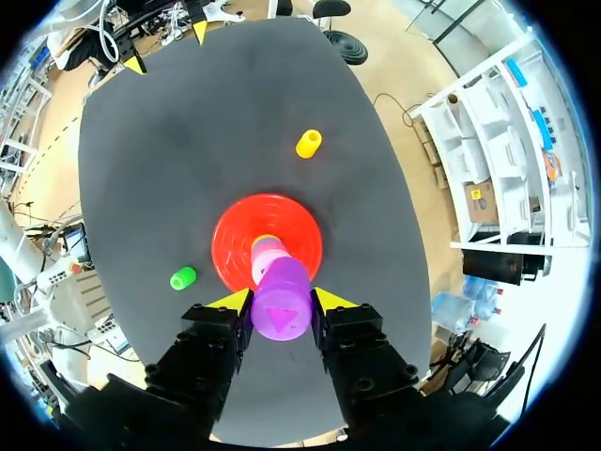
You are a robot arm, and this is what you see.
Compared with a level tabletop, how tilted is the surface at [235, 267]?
1 deg
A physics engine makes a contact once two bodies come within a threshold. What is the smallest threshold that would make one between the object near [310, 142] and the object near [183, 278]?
9.9 inches
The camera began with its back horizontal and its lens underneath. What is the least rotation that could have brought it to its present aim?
10 deg
